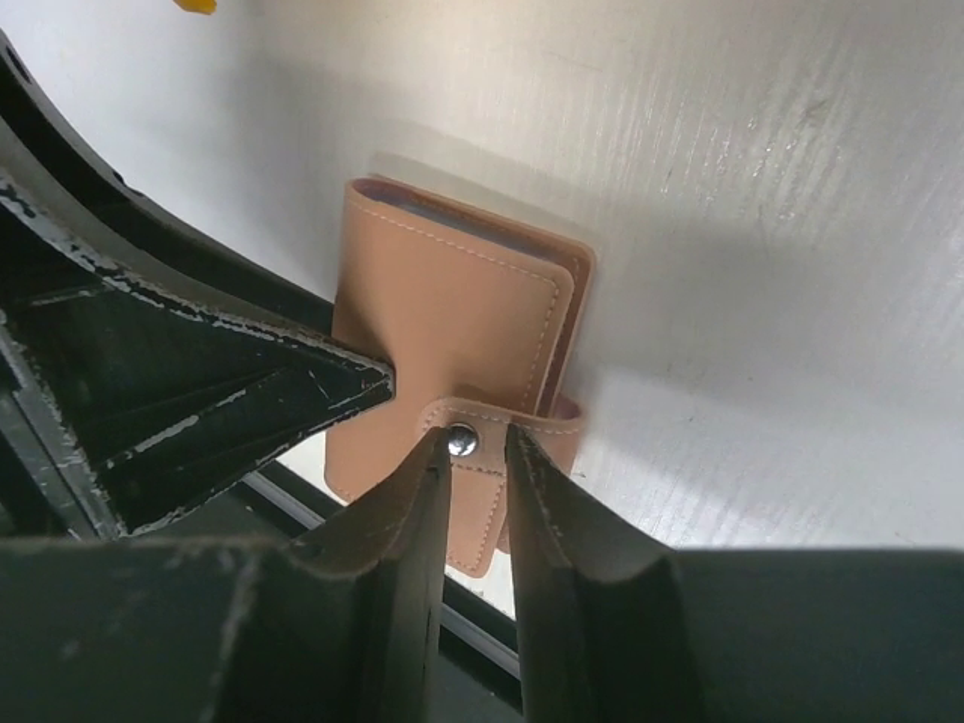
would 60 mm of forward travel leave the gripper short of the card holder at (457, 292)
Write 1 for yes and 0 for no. 0
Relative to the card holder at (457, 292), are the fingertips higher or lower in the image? lower
